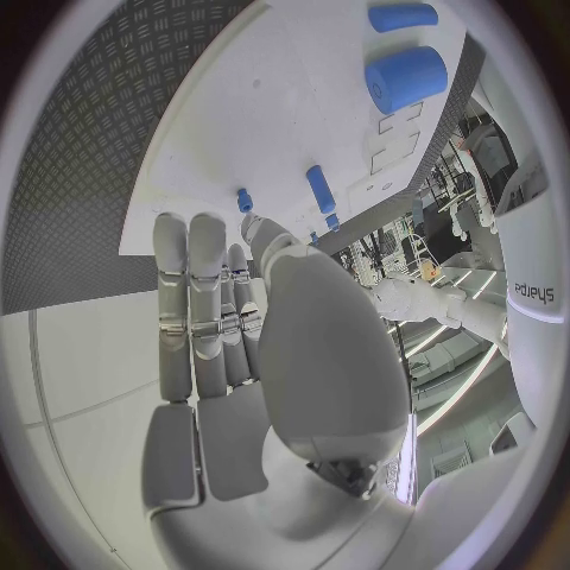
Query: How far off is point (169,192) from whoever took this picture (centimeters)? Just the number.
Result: 10.7
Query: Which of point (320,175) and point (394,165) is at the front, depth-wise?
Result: point (320,175)
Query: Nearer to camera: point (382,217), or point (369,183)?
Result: point (369,183)
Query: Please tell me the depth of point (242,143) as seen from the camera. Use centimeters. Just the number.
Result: 10.2
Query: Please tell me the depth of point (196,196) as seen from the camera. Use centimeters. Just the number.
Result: 12.7
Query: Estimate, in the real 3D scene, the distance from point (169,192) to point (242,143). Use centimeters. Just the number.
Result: 7.0
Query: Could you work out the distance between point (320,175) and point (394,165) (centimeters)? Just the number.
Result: 14.7
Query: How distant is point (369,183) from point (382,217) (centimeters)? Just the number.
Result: 32.8
